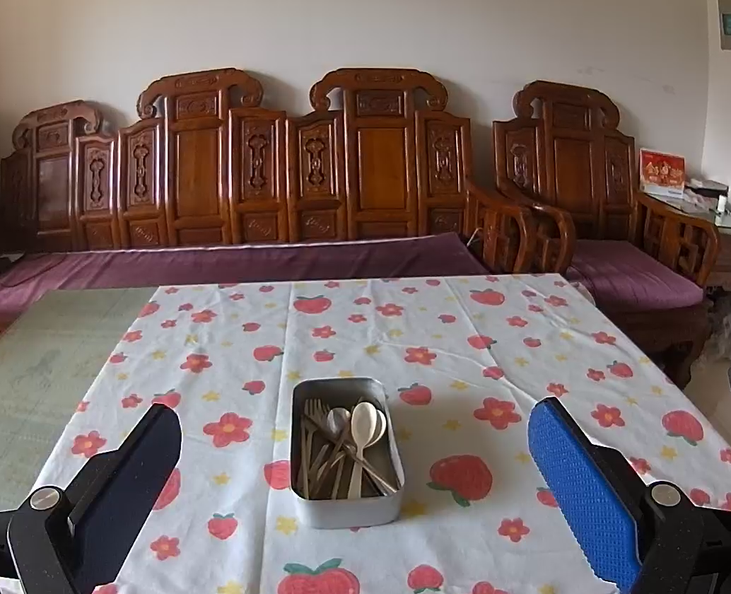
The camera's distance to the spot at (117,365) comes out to 68.3 cm.
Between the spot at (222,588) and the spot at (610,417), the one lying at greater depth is the spot at (610,417).
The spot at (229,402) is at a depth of 61.8 cm.
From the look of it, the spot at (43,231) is 151.9 cm from the camera.
